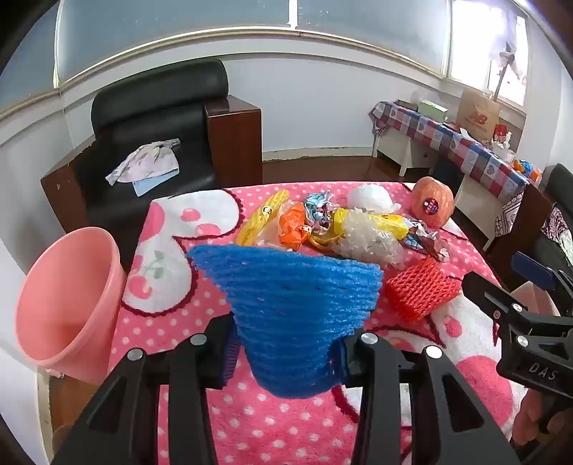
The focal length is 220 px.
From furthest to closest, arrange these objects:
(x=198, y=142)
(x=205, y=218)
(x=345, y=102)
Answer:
(x=345, y=102)
(x=198, y=142)
(x=205, y=218)

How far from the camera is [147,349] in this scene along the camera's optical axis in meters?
0.161

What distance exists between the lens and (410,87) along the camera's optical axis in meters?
1.337

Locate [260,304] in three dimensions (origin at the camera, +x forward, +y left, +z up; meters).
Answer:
(0.074, 0.008, -0.021)

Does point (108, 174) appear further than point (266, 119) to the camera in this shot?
No

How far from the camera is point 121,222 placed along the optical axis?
0.631m

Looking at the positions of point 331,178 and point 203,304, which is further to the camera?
point 331,178

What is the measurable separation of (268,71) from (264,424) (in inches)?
61.08

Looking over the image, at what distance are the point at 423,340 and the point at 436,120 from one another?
1.660 m

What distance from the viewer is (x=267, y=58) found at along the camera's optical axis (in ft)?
3.316

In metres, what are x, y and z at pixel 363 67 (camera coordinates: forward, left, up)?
(1.170, -0.581, 1.301)

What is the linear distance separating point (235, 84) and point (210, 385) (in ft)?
4.852

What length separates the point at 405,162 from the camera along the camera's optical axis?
4.749ft

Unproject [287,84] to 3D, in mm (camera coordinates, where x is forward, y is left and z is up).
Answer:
(1178, -17, 1041)

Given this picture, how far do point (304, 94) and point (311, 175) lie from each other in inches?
23.14

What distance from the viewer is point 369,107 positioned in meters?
1.437

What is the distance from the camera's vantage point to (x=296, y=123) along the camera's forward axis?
1409 mm

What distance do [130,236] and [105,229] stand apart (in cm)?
11.1

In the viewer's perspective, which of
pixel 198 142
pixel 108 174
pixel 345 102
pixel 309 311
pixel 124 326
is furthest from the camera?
pixel 345 102

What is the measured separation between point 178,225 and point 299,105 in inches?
55.30

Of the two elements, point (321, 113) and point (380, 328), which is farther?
point (321, 113)

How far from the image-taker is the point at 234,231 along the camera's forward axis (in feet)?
0.916

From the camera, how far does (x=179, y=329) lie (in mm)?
183
